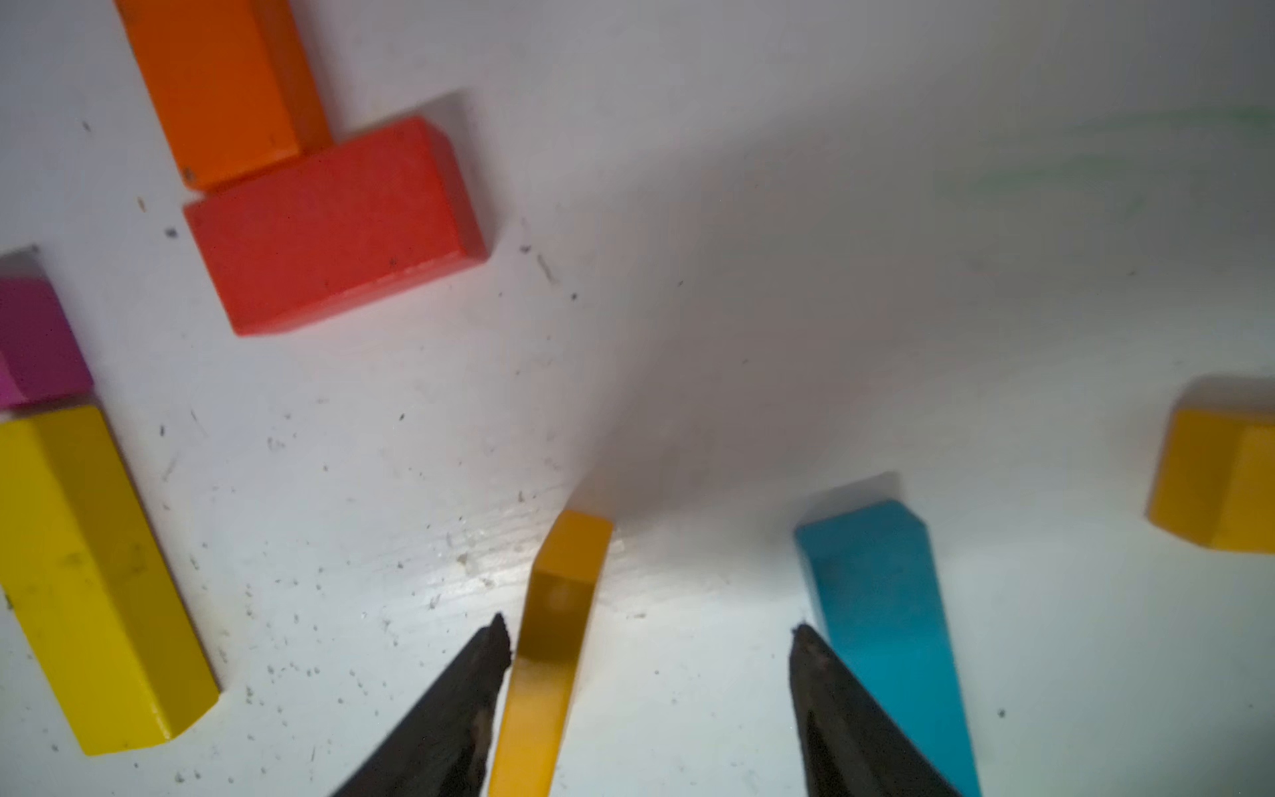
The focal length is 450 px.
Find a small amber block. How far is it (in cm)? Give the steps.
Position in the image: (555, 621)
Opposite edges: (516, 649), (578, 664)
Apparent span = sqrt((578 - 516)^2 + (664 - 649)^2) = 64 px
Real span ≈ 1.4 cm
Depth = focal length * real span / apparent span = 450 * 1.4 / 64 = 9.8 cm
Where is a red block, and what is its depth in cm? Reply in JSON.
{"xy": [331, 228], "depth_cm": 10.0}
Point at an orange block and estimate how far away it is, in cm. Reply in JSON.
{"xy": [221, 84], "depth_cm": 9.7}
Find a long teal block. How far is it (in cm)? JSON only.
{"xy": [884, 606], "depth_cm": 11.2}
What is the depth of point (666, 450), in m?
0.122
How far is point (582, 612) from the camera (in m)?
0.099
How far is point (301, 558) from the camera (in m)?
0.131
